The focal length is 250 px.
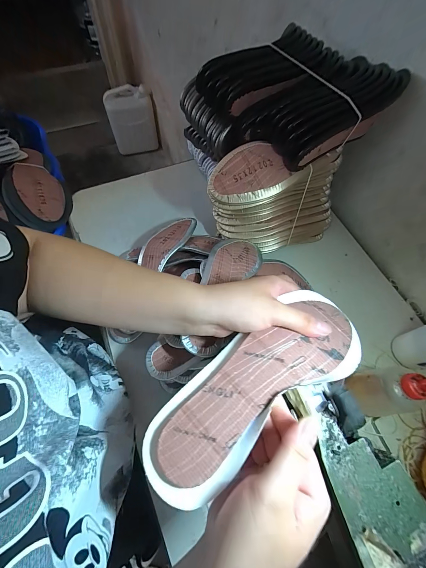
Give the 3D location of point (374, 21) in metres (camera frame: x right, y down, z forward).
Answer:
(0.220, -0.357, 0.344)

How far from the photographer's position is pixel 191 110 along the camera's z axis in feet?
1.358

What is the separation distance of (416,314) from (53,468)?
1.823 feet

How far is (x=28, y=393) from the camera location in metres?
0.186

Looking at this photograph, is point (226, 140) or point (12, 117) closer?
point (226, 140)

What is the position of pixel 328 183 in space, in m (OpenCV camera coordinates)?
(0.200, -0.175, 0.439)

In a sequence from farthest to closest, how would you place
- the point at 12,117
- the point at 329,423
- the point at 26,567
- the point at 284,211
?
1. the point at 12,117
2. the point at 284,211
3. the point at 329,423
4. the point at 26,567

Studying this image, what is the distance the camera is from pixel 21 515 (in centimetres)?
14.5

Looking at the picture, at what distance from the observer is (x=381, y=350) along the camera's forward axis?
43.0 cm

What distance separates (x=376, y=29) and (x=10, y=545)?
62.7 cm

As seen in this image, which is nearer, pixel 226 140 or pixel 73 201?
pixel 226 140

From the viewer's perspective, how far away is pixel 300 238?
0.482 metres

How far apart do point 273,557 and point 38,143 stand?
90.7 centimetres

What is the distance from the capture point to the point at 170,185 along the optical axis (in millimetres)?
561

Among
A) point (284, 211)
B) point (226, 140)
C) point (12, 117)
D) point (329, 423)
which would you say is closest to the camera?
point (329, 423)

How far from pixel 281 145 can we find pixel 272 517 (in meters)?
0.361

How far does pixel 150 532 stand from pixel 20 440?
350 millimetres

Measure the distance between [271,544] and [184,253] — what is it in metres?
0.371

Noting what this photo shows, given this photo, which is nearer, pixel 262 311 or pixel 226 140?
pixel 262 311

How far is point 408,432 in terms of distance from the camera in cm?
37.8

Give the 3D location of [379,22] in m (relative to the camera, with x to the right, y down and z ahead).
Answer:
(0.222, -0.350, 0.339)

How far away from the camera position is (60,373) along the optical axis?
0.220 meters

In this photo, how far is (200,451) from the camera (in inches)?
7.85
